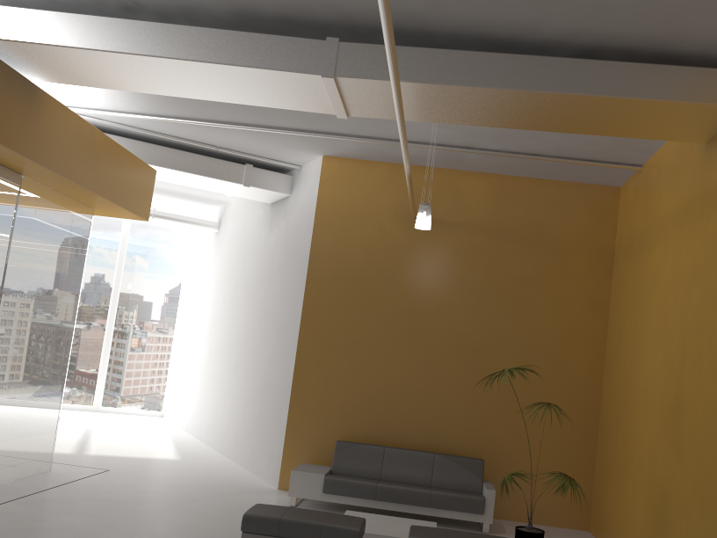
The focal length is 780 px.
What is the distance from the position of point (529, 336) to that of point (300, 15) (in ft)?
18.0

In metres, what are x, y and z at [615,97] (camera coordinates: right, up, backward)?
(2.01, 1.34, -6.02)

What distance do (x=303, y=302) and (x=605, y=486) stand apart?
176 inches

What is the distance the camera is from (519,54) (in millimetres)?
6132

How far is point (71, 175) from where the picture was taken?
27.4ft

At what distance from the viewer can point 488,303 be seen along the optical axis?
10.2 m

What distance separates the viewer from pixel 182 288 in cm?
1790

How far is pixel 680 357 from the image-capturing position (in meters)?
6.89

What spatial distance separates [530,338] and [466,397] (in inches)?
45.3

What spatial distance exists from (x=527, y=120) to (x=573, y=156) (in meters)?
2.64

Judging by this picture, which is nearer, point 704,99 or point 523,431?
point 704,99

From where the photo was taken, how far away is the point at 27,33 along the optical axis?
6559 mm

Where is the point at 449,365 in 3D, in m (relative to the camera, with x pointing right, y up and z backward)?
(1.20, -1.27, -10.20)

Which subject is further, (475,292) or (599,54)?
(475,292)

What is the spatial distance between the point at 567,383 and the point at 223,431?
19.3 feet

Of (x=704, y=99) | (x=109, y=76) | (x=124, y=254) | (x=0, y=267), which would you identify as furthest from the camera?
(x=124, y=254)

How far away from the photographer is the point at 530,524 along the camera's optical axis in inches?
294

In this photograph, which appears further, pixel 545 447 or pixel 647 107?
pixel 545 447

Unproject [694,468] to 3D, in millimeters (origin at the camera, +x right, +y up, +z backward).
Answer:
(2727, -1616, -6197)

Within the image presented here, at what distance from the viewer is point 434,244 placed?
1041 cm

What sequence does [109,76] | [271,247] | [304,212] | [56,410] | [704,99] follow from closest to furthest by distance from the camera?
[704,99] < [109,76] < [56,410] < [304,212] < [271,247]

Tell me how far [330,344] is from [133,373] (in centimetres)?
845

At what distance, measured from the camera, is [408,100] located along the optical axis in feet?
21.7
